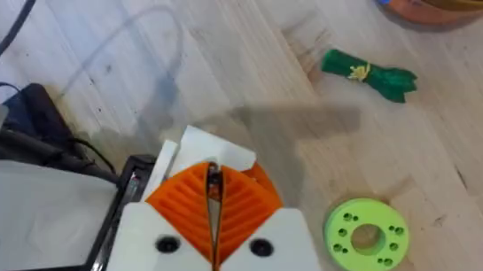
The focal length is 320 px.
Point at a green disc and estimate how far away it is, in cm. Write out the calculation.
Pixel: (365, 260)
Endpoints: (324, 236), (408, 236)
Span in pixels = 408 − 324 = 84 px
True span ≈ 9.1 cm
Depth = focal length × true span / span in pixels = 320 × 9.1 / 84 = 34.7 cm
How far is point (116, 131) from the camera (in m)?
0.408
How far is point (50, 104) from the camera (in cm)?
41.0
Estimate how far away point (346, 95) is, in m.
0.369
